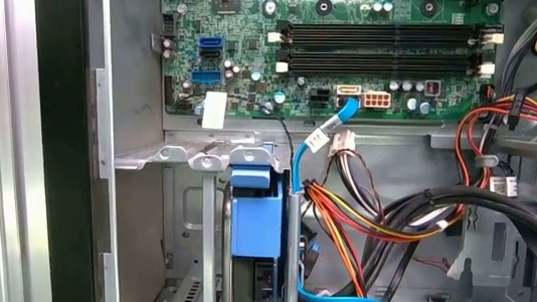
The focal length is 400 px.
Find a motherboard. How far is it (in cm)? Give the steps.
Location: (293, 15)
Edges: (163, 16), (499, 21)
Size in the image = √((499 − 163)² + (21 − 16)²) = 336 px
Actual size ≈ 24.1 cm
Depth = focal length × actual size / size in the image = 400 × 24.1 / 336 = 28.7 cm
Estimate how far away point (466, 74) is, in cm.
28.4
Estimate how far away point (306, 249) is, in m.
0.30
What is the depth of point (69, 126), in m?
0.16
